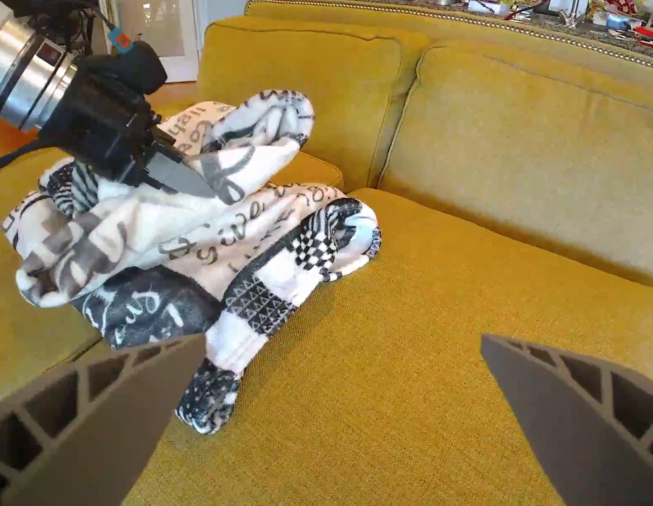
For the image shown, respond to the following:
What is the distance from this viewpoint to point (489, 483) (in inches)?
12.62

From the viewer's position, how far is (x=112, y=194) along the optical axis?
1.258 feet

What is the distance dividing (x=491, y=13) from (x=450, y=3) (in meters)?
0.206

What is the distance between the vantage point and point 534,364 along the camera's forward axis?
85 mm

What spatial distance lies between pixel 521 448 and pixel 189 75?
4.083 metres

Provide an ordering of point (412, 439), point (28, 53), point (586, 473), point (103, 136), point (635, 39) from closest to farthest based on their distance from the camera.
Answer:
point (586, 473) < point (28, 53) < point (103, 136) < point (412, 439) < point (635, 39)

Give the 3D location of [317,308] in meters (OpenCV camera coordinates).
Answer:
(-0.012, 0.065, 0.473)

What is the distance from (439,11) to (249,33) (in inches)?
19.12

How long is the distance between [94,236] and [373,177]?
62.8 centimetres

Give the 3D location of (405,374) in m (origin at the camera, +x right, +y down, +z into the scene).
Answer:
(0.078, 0.122, 0.405)

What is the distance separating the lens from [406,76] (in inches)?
32.12

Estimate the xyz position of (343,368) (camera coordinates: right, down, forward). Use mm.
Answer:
(17, 117, 411)

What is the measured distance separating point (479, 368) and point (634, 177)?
17.34 inches

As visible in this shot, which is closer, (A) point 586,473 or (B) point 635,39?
(A) point 586,473

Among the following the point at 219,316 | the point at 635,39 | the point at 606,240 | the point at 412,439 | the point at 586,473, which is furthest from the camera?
the point at 635,39

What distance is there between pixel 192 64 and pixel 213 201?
3.795 meters

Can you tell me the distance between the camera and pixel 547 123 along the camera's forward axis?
64.0 centimetres

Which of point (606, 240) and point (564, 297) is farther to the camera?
point (606, 240)

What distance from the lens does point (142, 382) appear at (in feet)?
0.268

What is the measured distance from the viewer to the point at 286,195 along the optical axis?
1.555 ft

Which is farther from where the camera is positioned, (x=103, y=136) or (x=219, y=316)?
(x=219, y=316)

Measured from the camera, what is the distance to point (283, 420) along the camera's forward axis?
37.0cm

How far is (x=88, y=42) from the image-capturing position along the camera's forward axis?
367.0 centimetres
